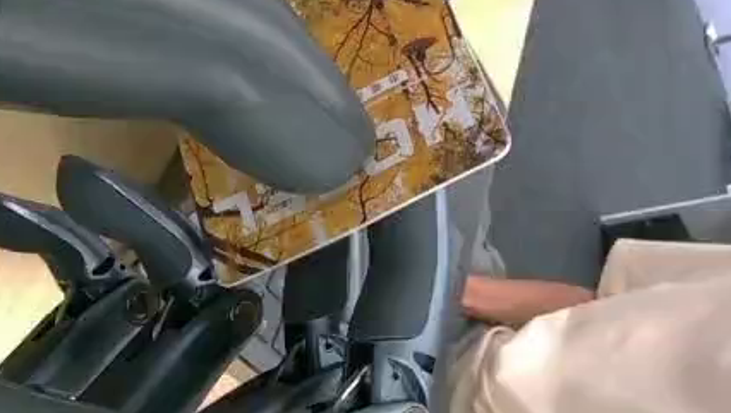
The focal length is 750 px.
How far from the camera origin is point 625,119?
3.474 m

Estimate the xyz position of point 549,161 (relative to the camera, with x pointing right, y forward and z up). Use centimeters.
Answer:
(66.6, 270.4, 15.7)

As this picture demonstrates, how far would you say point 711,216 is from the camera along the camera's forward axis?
2.786 metres

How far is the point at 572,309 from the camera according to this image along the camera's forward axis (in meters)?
0.885

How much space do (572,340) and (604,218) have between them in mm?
2347

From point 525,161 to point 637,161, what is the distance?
1.250 m

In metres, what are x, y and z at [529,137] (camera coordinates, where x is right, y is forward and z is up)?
(0.565, 2.590, 0.232)

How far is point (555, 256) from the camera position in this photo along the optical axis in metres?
2.620

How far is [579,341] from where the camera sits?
837 millimetres

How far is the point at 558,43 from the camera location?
2.948 meters

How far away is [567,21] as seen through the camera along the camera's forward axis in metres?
3.049

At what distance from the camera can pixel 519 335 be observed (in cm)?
86.5

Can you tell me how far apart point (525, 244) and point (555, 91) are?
2.300ft

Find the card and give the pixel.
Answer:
[354, 60]
